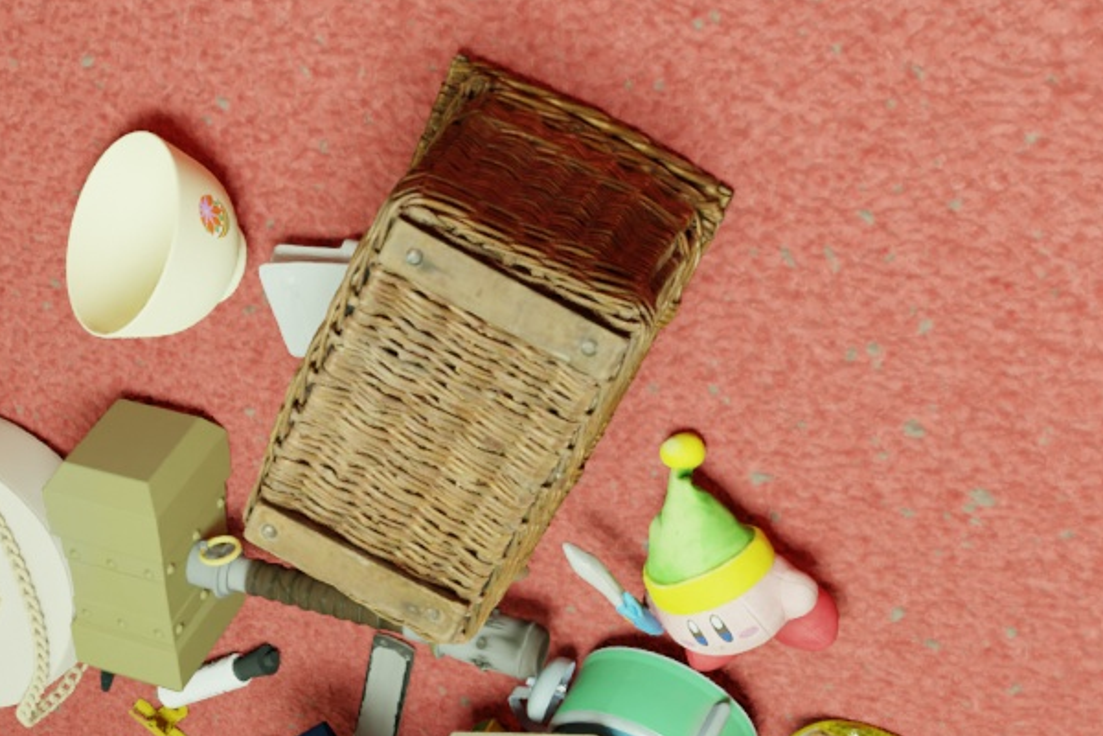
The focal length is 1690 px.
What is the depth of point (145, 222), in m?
0.949
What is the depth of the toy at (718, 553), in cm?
97.6
